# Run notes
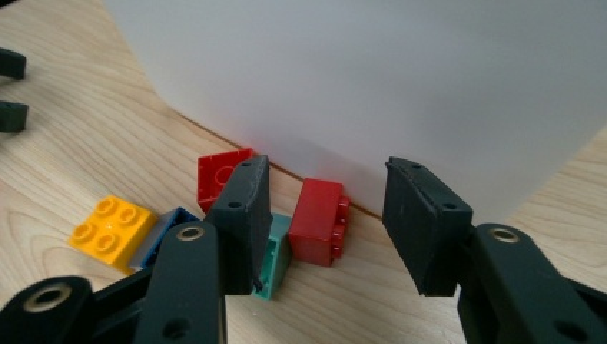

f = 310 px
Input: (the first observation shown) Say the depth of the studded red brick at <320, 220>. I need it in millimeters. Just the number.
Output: 140
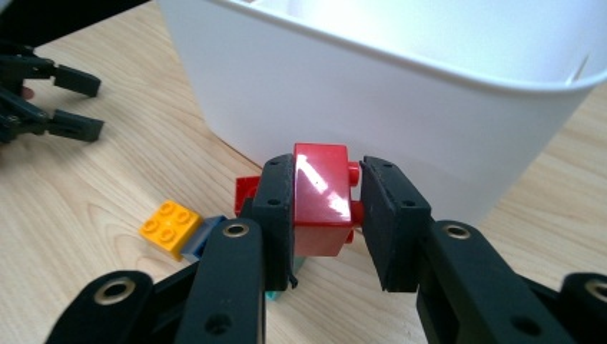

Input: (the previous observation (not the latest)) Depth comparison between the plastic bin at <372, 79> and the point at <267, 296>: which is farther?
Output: point at <267, 296>
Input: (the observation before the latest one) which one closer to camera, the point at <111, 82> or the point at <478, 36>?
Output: point at <478, 36>
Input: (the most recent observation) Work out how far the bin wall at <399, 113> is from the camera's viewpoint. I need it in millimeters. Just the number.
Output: 126
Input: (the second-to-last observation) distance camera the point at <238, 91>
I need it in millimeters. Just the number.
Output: 148
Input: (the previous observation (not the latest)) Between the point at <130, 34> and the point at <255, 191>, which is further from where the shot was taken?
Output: point at <130, 34>
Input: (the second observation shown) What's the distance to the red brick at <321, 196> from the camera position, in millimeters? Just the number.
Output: 100
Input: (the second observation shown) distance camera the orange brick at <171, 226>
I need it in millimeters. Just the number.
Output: 214
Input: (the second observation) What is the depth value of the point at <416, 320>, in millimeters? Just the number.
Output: 188
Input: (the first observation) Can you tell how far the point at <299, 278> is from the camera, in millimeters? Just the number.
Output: 156
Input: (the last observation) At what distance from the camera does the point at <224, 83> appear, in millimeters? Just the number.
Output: 207
